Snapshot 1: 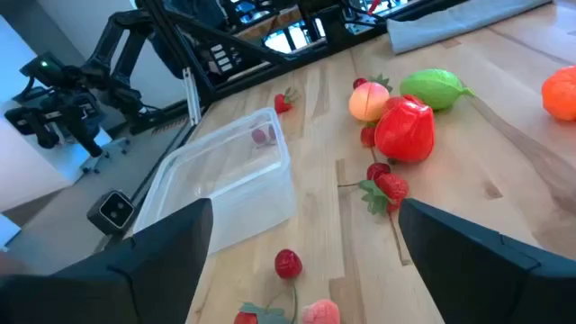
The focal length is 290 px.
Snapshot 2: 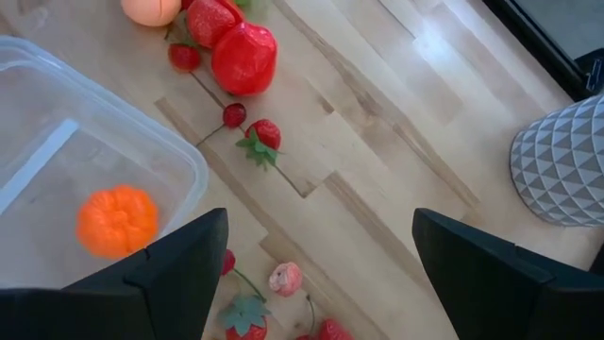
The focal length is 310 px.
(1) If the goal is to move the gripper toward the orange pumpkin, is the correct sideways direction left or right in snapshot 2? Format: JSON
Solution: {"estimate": "left"}
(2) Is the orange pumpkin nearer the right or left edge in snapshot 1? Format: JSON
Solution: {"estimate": "right"}
